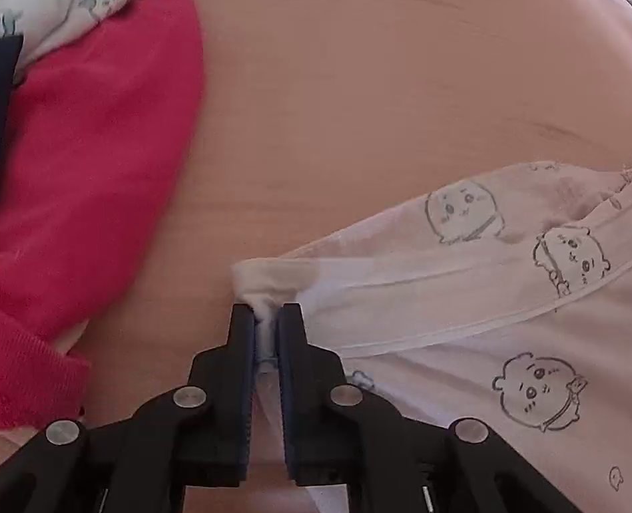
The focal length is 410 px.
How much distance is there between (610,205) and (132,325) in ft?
0.774

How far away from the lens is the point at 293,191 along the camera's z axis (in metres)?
0.158

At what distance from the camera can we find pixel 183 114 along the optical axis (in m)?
0.153

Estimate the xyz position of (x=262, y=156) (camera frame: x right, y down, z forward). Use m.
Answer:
(-0.022, -0.041, 0.163)

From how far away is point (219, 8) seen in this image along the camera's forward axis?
0.209 metres

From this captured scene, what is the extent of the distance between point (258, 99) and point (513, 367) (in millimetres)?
158

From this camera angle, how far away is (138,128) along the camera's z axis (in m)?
0.140

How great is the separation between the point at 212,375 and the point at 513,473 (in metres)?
0.066

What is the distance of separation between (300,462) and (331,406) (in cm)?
1.3

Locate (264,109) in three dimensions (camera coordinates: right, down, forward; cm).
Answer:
(-2.3, -6.7, 17.6)

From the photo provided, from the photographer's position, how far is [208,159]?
15.6 centimetres

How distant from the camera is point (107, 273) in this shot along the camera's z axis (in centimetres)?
11.4

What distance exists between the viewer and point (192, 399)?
7.5 centimetres

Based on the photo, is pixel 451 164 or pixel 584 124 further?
pixel 584 124

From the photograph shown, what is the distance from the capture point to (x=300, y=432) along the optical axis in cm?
7.5

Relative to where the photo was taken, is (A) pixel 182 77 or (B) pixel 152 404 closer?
(B) pixel 152 404

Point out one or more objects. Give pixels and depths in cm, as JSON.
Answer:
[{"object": "red garment", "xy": [108, 168], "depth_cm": 12.4}]

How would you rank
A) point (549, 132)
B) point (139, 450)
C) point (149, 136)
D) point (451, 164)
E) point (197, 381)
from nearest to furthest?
point (139, 450) → point (197, 381) → point (149, 136) → point (451, 164) → point (549, 132)
